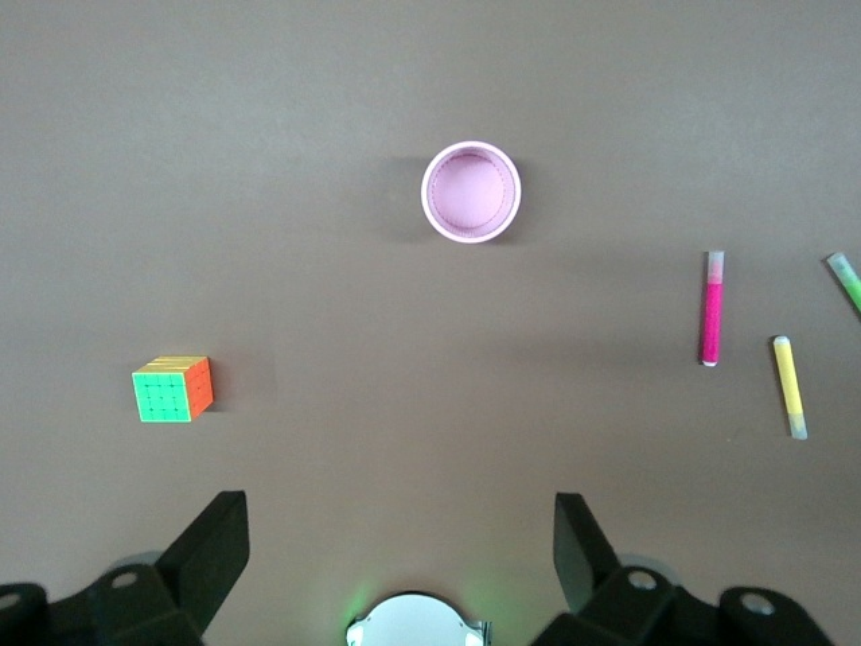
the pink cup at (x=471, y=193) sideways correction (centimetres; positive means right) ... 5
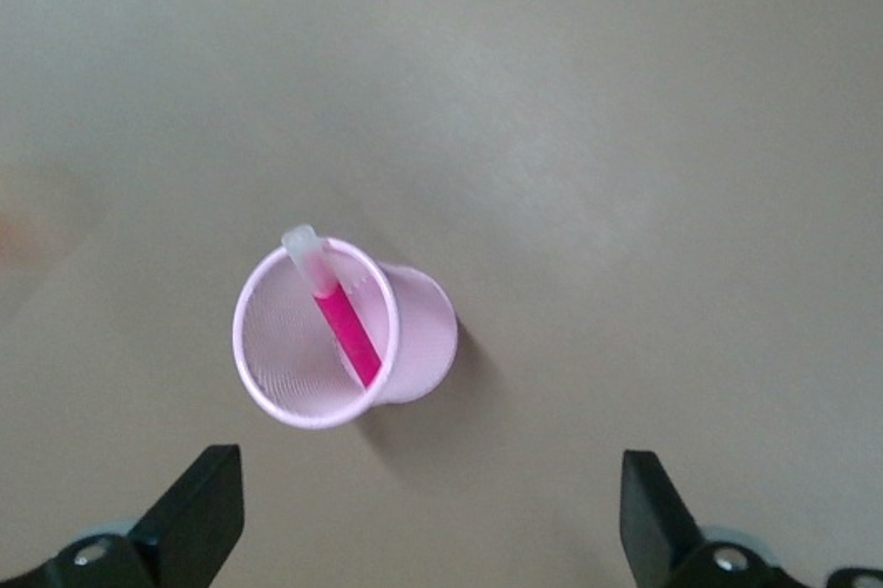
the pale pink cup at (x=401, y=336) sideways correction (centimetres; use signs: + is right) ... -2
